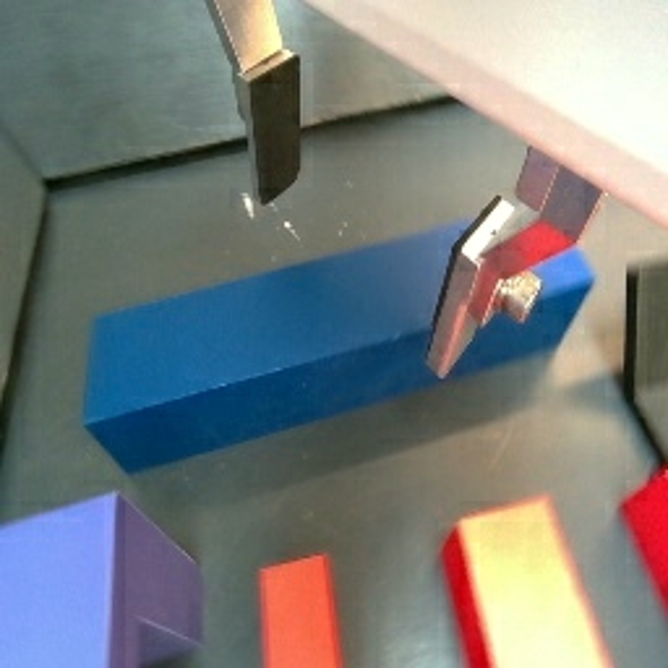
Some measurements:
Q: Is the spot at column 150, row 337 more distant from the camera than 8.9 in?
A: nope
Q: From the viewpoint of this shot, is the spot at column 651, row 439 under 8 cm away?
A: nope
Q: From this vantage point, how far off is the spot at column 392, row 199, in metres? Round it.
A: 0.24 m
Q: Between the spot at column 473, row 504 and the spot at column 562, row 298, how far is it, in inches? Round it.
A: 3 in
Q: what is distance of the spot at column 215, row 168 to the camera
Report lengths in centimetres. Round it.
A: 26 cm
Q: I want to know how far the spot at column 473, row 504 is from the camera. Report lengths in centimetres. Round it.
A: 16 cm
